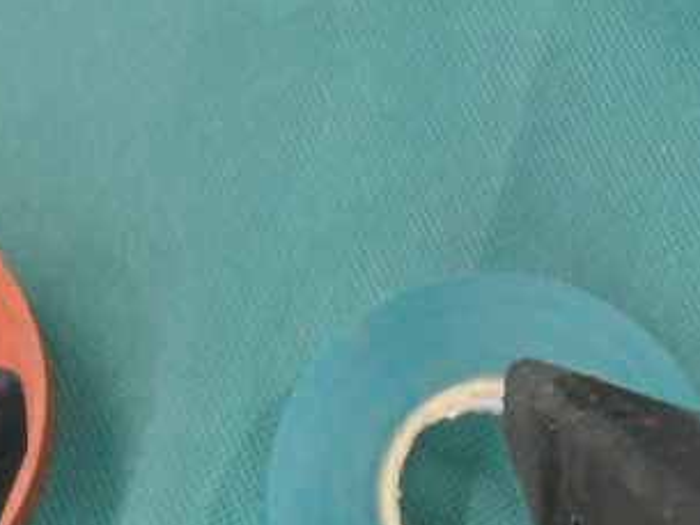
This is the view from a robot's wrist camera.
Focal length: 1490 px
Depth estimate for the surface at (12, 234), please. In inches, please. 9.8 inches.
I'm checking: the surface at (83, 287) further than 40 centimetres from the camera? No.
